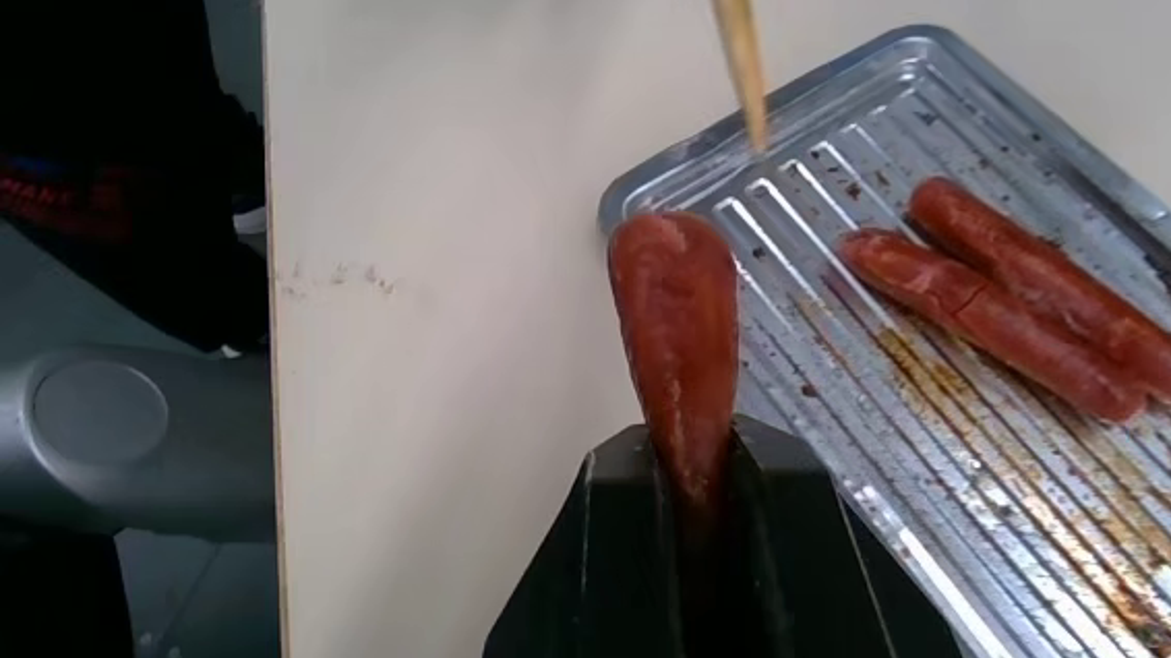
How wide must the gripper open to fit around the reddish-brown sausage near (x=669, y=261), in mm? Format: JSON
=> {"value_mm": 12}
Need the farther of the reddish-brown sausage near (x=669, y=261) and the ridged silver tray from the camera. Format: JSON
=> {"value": "ridged silver tray"}
